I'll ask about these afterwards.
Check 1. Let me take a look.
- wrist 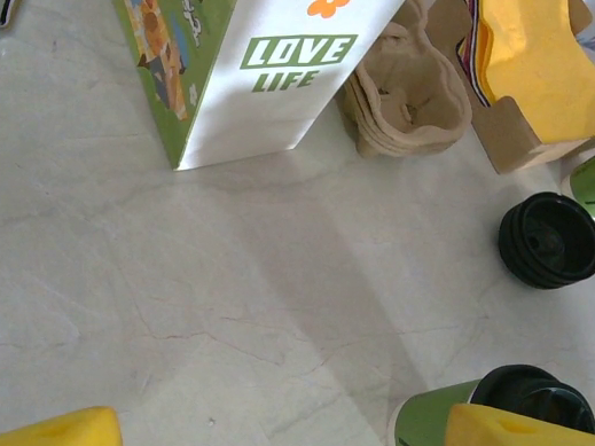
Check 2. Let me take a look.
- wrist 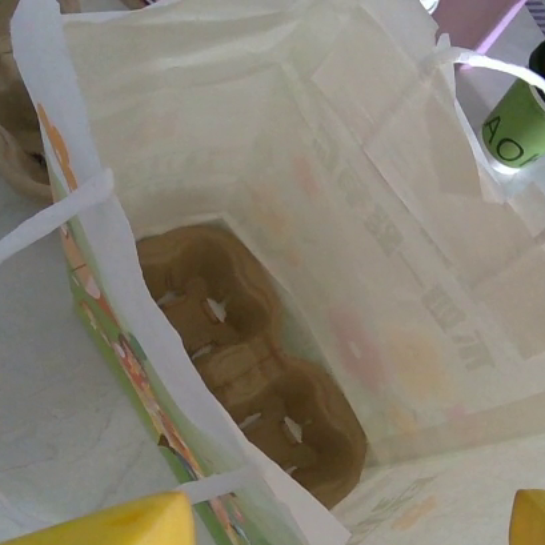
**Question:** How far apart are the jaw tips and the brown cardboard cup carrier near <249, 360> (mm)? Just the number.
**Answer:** 264

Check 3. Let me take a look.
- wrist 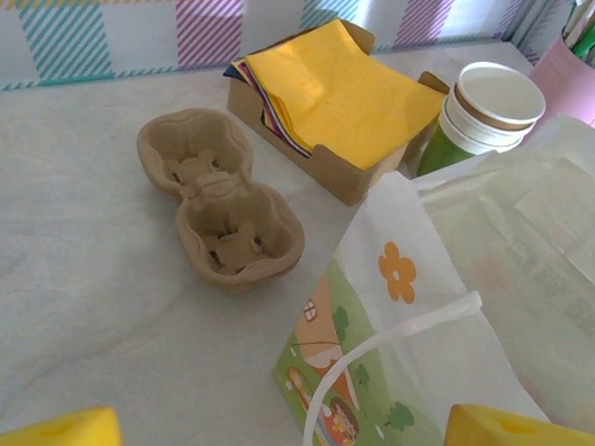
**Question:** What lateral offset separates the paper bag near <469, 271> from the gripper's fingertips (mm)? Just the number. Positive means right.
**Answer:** 129

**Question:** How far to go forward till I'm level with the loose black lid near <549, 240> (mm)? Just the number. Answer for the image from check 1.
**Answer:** 330

